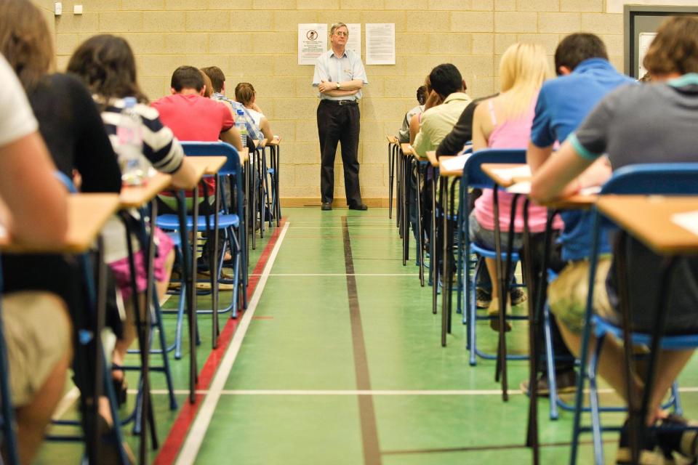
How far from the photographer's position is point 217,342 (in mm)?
3703

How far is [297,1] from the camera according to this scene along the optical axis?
28.5 feet

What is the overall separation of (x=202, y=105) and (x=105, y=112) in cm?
181

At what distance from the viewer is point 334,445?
2588mm

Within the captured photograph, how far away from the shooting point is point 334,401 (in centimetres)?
299

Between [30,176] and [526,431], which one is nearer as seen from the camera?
[30,176]

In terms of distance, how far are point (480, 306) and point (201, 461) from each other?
212 cm

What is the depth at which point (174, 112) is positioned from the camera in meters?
4.55

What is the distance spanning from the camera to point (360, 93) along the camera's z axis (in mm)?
8547

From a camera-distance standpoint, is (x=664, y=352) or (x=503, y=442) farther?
(x=503, y=442)

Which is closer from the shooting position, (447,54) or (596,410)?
(596,410)

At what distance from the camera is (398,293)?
4.75m

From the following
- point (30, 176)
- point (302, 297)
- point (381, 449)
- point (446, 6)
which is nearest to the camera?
point (30, 176)

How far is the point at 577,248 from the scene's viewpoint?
7.84ft

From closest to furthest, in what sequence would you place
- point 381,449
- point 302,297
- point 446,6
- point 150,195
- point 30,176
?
point 30,176, point 150,195, point 381,449, point 302,297, point 446,6

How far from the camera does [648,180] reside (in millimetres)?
1822

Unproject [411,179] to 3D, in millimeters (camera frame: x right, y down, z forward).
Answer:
(387, -333, 5684)

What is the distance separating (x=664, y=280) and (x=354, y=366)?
1926 millimetres

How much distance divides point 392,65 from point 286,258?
3.51m

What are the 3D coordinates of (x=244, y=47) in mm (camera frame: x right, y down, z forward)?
(-1003, -1778, 8766)

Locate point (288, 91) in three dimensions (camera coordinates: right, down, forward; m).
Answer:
(-0.59, -1.37, 8.82)

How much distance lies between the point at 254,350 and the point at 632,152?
1992 millimetres

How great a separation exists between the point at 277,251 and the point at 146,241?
3522 millimetres
